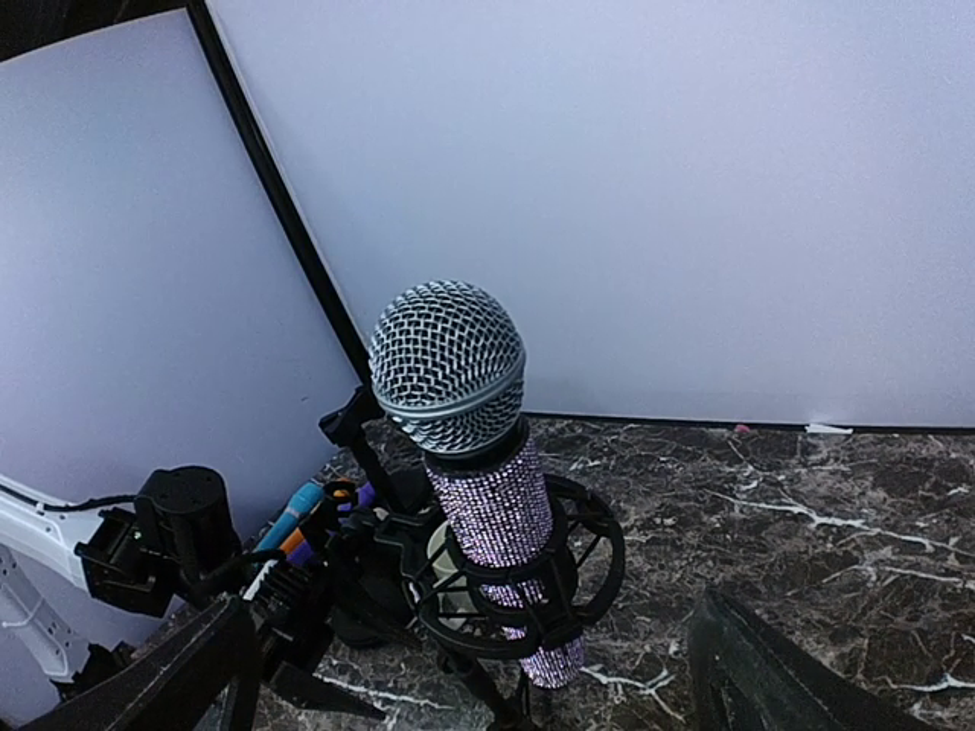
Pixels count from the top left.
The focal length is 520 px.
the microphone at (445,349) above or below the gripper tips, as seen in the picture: Above
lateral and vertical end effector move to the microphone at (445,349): Left: 0.4 inches, up: 1.0 inches
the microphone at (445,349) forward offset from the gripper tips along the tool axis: 3.2 inches
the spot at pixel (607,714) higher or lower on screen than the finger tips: Lower
